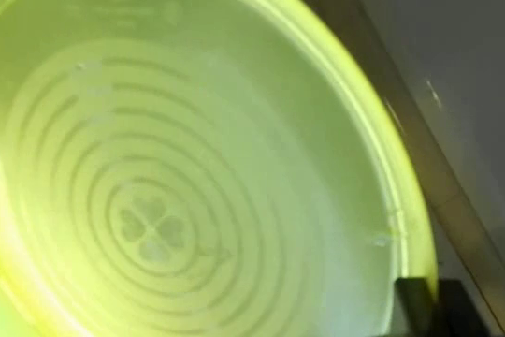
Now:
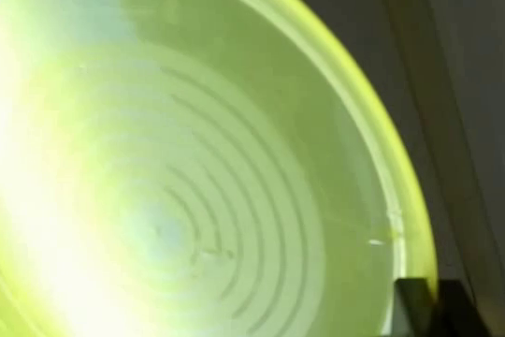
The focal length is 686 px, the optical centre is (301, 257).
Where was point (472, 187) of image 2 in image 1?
[454, 188]
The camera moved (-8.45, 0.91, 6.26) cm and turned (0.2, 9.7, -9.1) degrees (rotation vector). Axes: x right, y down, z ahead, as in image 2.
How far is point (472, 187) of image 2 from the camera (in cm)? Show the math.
In image 1: (454, 188)
Lens distortion: small
With the camera's turn undone = (454, 188) rotated by (-0.2, -9.7, 9.1) degrees = (344, 207)
Parallax in x = 344 - 472 = -128 px
Pixels from centre = 344 - 301 = 43 px
Depth = (focal length * move right - pixels from centre * move ahead) / parallax = (686 * (-8.45) - 43 * 6.26) / (-128) = (-5796.7 - 269.18) / (-128) = -6065.88 / (-128) = 47.4 cm
